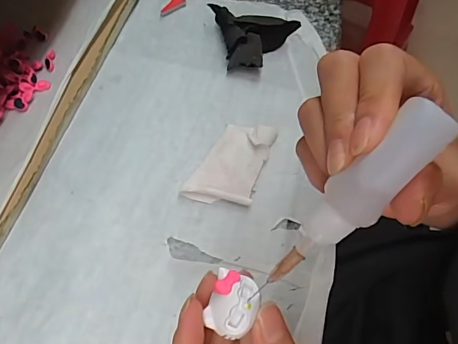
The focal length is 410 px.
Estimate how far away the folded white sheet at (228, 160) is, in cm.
33.2
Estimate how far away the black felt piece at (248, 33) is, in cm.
40.4
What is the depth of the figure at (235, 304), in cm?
17.0
